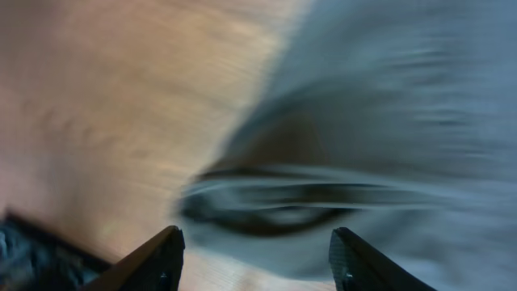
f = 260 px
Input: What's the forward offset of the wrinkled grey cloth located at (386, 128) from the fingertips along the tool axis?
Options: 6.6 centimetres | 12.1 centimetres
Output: 12.1 centimetres
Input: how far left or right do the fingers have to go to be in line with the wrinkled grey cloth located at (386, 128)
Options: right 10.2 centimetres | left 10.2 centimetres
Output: right 10.2 centimetres
